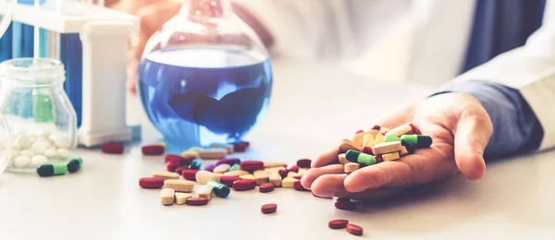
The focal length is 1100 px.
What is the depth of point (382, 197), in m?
0.976
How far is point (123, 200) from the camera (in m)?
0.961
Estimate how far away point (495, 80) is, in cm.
115.9
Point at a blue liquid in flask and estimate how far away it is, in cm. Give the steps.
Pixel: (204, 93)
Endpoints: (141, 97), (271, 89)
Span in pixels = √((271 - 141)² + (97 - 89)²) = 130 px
Actual span ≈ 13.0 cm
Depth = focal length · actual span / span in pixels = 1100 · 13.0 / 130 = 110.0 cm
